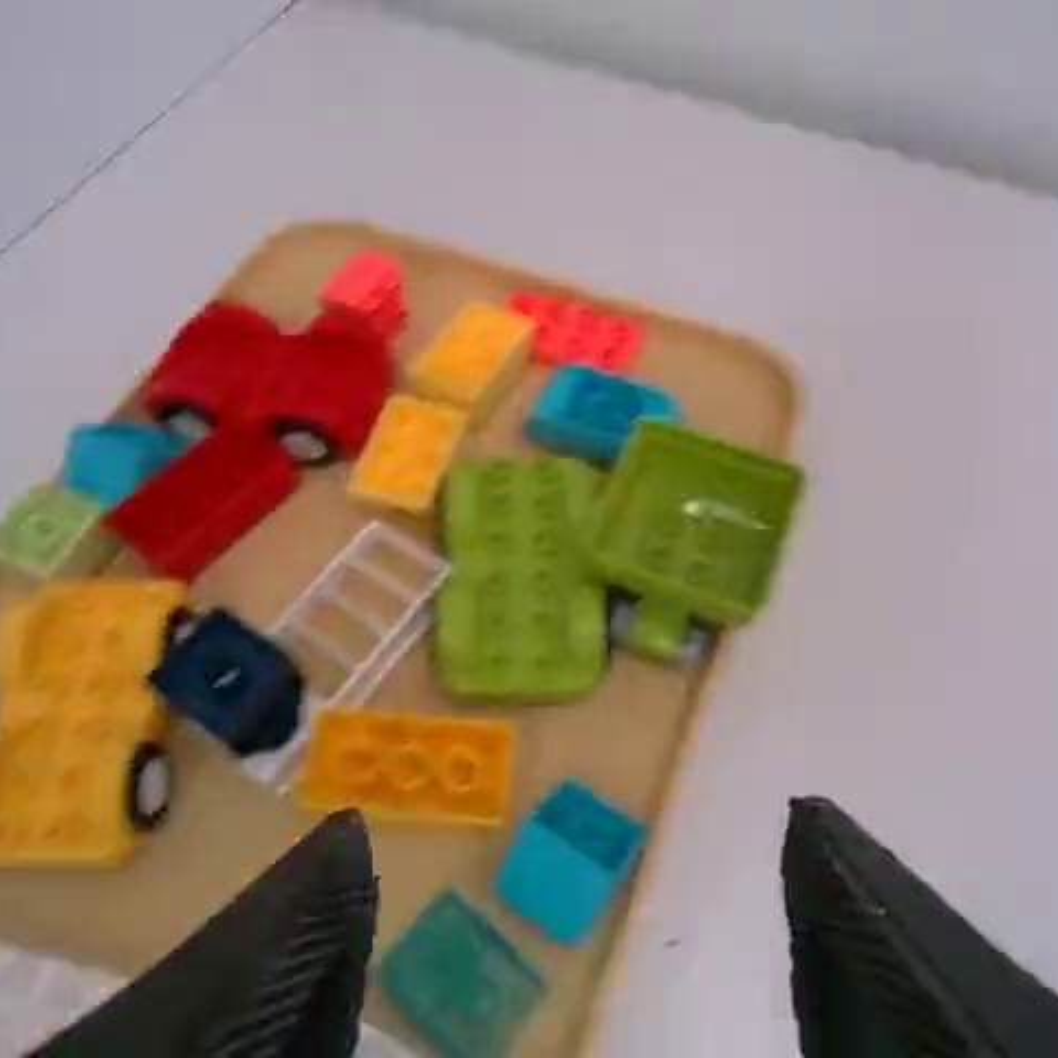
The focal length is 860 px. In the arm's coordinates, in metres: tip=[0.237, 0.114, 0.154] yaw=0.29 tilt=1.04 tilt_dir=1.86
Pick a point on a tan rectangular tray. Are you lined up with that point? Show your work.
Tan rectangular tray: pixel (120, 920)
Spot straight below the gripper: (575, 1010)
Gap right in the image ≈ -0.142 m
Gap up in the image ≈ 0.025 m
Image right, in the arm's axes = (cos(yaw), sin(yaw)) = (cos(0.29), sin(0.29)) = (0.958, 0.286)
Image up, in the arm's axes = (-sin(yaw), cos(yaw)) = (-0.286, 0.958)
Move = gap right * image right + gap up * image up = -0.142 * (0.958, 0.286) + 0.025 * (-0.286, 0.958) = (-0.143, -0.017) m
Goal = tip + move = (0.237, 0.114) + (-0.143, -0.017) = (0.094, 0.097) m
Length of the move = sqrt((-0.143)^2 + (-0.017)^2) = 0.144 m
Lined up (within 0.02 m)? 0.144 >= 0.02, so no
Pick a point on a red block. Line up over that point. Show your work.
Red block: pixel (184, 519)
Spot straight below the gripper: (575, 1010)
Gap right in the image ≈ -0.143 m
Gap up in the image ≈ 0.156 m
Image right, in the arm's axes = (cos(yaw), sin(yaw)) = (cos(0.29), sin(0.29)) = (0.958, 0.286)
Image up, in the arm's axes = (-sin(yaw), cos(yaw)) = (-0.286, 0.958)
Move = gap right * image right + gap up * image up = -0.143 * (0.958, 0.286) + 0.156 * (-0.286, 0.958) = (-0.182, 0.109) m
Goal = tip + move = (0.237, 0.114) + (-0.182, 0.109) = (0.055, 0.223) m
Length of the move = sqrt((-0.182)^2 + 0.109^2) = 0.212 m
Lined up already (within 0.02 m)? 0.212 >= 0.02, so no
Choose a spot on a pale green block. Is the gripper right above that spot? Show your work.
Pale green block: pixel (45, 534)
Spot straight below the gripper: (575, 1010)
Gap right in the image ≈ -0.196 m
Gap up in the image ≈ 0.154 m
Image right, in the arm's axes = (cos(yaw), sin(yaw)) = (cos(0.29), sin(0.29)) = (0.958, 0.286)
Image up, in the arm's axes = (-sin(yaw), cos(yaw)) = (-0.286, 0.958)
Move = gap right * image right + gap up * image up = -0.196 * (0.958, 0.286) + 0.154 * (-0.286, 0.958) = (-0.232, 0.091) m
Goal = tip + move = (0.237, 0.114) + (-0.232, 0.091) = (0.005, 0.205) m
Length of the move = sqrt((-0.232)^2 + 0.091^2) = 0.249 m
Lined up (within 0.02 m)? 0.249 >= 0.02, so no
